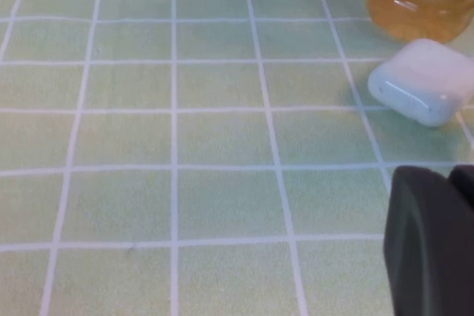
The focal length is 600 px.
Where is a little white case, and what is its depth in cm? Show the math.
Pixel: (427, 81)
Edges: (388, 60), (464, 101)
Size in pixels = √((464 - 388)² + (101 - 60)²) = 86 px
Physical size ≈ 4.1 cm
Distance = focal length × physical size / size in pixels = 600 × 4.1 / 86 = 28.6 cm
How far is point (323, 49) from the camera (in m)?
0.350
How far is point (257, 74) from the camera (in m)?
0.332
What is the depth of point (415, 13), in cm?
34.0
